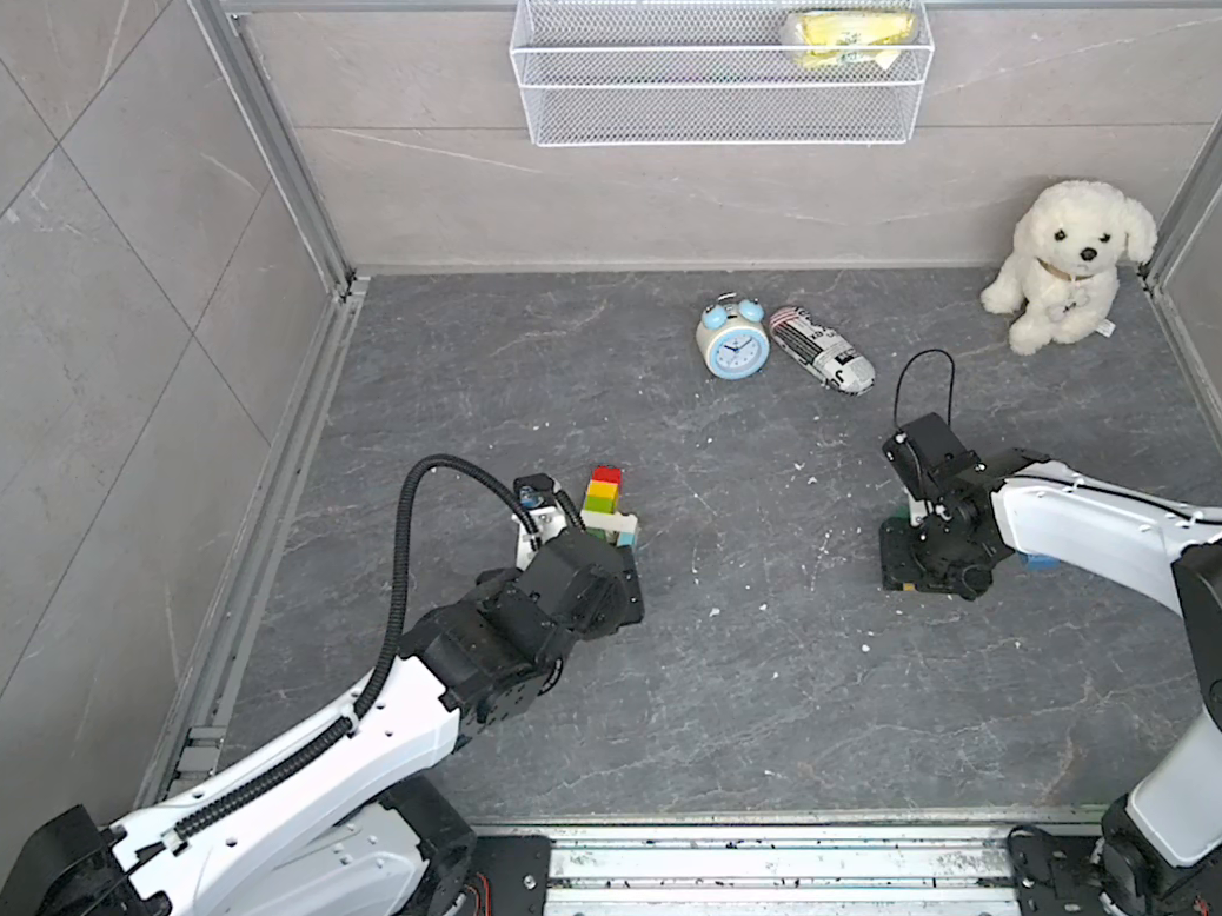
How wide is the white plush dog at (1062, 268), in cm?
16.9
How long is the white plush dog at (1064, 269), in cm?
23.7
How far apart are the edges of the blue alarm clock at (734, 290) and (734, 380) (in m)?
0.117
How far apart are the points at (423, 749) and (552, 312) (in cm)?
72.3
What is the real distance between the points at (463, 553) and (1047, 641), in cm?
63.5
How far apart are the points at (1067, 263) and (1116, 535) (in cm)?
54.0
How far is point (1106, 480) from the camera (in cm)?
101.4
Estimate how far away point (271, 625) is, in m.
0.907
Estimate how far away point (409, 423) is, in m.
1.073
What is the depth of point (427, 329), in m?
1.167
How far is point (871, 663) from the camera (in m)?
0.876
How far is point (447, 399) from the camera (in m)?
1.093
